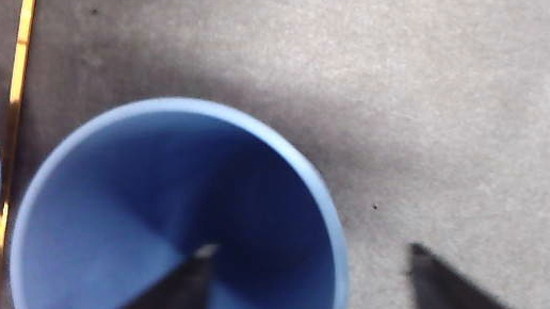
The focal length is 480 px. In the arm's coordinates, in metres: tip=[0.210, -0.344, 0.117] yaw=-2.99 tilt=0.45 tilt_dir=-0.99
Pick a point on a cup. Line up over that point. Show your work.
Cup: at (161, 178)
Spot straight below the gripper: (356, 220)
Error right in the picture ≈ -0.066 m
Error up in the picture ≈ 0.021 m
Picture right, in the arm's axes = (cos(yaw), sin(yaw)) = (cos(-2.99), sin(-2.99)) = (-0.989, -0.151)
Picture up, in the arm's axes = (-sin(yaw), cos(yaw)) = (0.151, -0.989)
Move = error right · picture right + error up · picture up = -0.066 · (-0.989, -0.151) + 0.021 · (0.151, -0.989) = (0.068, -0.011) m
New position = tip + move = (0.210, -0.344) + (0.068, -0.011) = (0.278, -0.355) m
Length of the move = √(0.068² + (-0.011)²) = 0.069 m
Lined up to begin with (within 0.02 m)? 0.069 ≥ 0.02, so no
